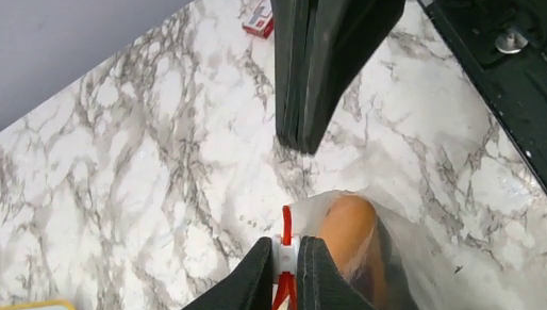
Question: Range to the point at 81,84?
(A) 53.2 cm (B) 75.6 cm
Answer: B

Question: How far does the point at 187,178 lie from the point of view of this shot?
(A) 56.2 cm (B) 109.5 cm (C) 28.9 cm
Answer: A

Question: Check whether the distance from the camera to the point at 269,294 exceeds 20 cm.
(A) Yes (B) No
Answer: B

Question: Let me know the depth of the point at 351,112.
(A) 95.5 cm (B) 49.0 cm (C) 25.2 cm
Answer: B

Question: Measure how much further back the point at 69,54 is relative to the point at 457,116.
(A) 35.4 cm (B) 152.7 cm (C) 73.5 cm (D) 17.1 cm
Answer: A

